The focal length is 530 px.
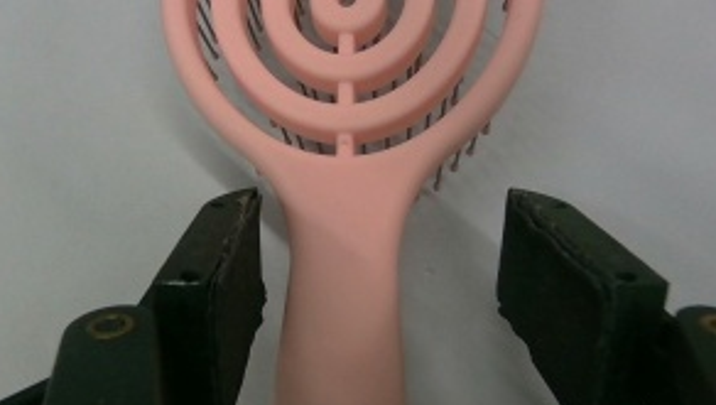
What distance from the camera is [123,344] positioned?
0.058 m

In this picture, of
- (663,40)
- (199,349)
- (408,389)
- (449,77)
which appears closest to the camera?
(199,349)

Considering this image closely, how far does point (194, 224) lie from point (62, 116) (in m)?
0.074

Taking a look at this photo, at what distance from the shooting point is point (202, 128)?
129 millimetres

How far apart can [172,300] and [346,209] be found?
0.030 m

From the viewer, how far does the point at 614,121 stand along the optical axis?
0.128 m

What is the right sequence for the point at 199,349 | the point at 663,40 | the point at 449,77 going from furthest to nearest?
the point at 663,40
the point at 449,77
the point at 199,349

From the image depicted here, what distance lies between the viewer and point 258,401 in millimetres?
106

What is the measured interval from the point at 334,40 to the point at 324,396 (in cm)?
5.7

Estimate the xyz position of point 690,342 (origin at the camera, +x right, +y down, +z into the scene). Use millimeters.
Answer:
(38, 16, 63)

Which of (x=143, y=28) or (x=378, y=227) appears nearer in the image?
(x=378, y=227)

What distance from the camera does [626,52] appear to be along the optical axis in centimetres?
13.4

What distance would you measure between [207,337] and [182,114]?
7.9cm

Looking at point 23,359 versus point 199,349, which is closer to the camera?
point 199,349

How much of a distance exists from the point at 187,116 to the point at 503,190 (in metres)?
0.078

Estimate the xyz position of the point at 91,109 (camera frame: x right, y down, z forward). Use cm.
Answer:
(-6.7, -2.3, 13.0)

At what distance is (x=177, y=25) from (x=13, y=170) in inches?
2.63

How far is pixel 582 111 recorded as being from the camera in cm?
12.9

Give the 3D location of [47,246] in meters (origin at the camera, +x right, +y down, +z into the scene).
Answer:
(-0.072, 0.010, 0.120)

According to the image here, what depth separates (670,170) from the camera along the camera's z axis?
0.124 meters

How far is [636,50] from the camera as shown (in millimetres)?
134

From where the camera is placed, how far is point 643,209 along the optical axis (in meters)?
0.122

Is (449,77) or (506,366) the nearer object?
(449,77)
